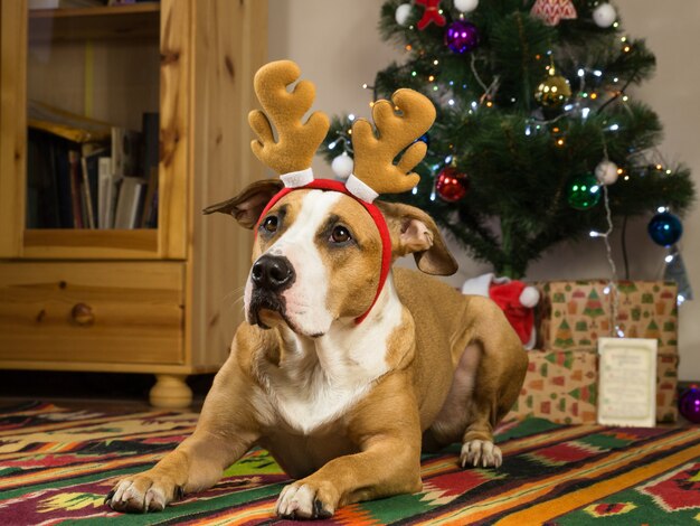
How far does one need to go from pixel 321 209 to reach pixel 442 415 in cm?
80

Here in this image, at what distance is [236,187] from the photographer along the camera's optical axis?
334 cm

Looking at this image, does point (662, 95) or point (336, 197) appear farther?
point (662, 95)

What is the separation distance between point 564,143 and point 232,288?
1217 millimetres

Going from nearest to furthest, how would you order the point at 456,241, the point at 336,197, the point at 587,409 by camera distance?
1. the point at 336,197
2. the point at 587,409
3. the point at 456,241

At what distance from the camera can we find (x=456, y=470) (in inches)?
73.2

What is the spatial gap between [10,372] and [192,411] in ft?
3.68

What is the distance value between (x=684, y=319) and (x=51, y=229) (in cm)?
217

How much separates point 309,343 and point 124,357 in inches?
63.6

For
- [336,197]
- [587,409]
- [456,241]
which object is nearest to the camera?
[336,197]

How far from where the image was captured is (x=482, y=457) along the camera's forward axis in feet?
6.22

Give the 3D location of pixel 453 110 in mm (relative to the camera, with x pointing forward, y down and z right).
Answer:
(3113, -488, 330)

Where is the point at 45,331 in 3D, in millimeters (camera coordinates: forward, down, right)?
(3115, 220, -974)

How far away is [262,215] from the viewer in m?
1.58

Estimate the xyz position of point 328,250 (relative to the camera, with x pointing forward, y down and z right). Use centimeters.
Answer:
(149, -2, -3)

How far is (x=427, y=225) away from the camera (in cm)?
169

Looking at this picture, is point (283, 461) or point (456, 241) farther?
point (456, 241)

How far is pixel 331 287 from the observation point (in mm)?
1467

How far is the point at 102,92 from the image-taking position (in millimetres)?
3201

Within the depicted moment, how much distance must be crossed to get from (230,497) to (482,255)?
6.14 feet

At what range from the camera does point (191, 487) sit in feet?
4.85

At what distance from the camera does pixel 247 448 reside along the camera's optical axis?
164cm
